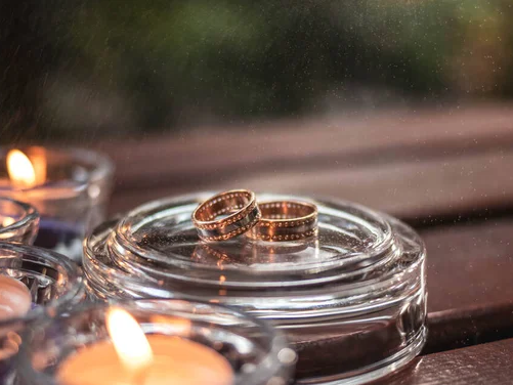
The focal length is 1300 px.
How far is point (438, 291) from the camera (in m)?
0.410
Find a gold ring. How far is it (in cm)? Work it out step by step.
Location: (286, 221)
Edge pixels: (247, 232), (316, 216)
Apparent span = √((316 - 247)² + (232 - 216)²) = 71 px
Actual span ≈ 2.1 cm
Distance from the camera = focal length × actual span / apparent span = 1300 × 2.1 / 71 = 38.5 cm
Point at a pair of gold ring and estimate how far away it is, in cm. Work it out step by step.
Location: (254, 218)
Edge pixels: (191, 215), (316, 220)
Apparent span = √((316 - 191)² + (220 - 215)²) = 125 px
Actual span ≈ 3.7 cm
Distance from the camera = focal length × actual span / apparent span = 1300 × 3.7 / 125 = 38.5 cm
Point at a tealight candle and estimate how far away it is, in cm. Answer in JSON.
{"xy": [43, 187], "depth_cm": 48.1}
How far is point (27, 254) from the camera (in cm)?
36.0
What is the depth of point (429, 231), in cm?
46.6
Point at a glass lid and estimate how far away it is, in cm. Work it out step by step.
Location: (249, 257)
Edge pixels: (92, 245), (402, 248)
Apparent span = √((402 - 92)² + (248 - 245)²) = 310 px
Actual span ≈ 9.0 cm
Distance from the camera = focal length × actual span / apparent span = 1300 × 9.0 / 310 = 37.7 cm
